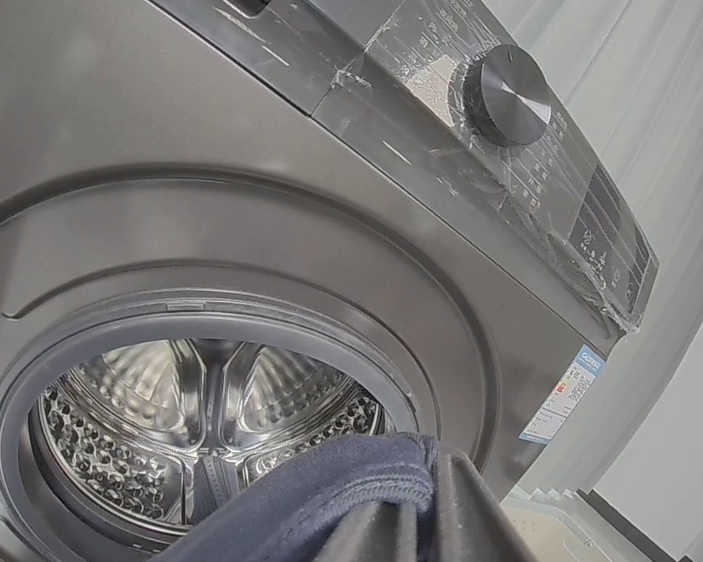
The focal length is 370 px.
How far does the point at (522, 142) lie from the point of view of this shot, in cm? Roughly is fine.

19 cm

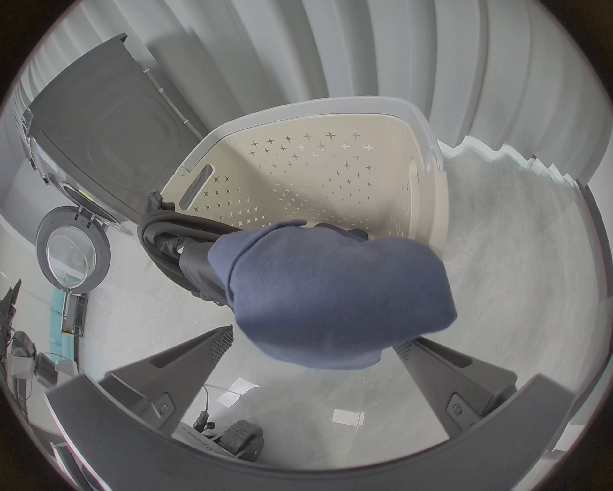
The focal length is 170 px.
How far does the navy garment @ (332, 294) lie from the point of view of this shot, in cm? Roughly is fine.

7 cm

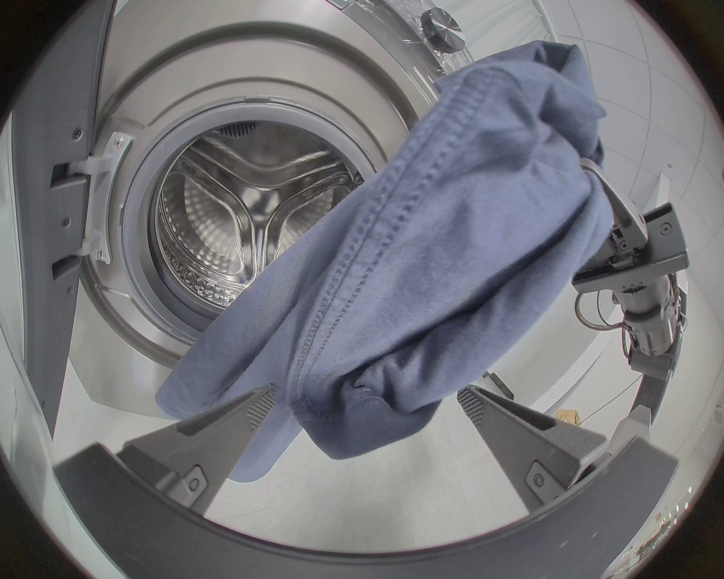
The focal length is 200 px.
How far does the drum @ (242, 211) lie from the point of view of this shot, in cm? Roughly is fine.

39 cm

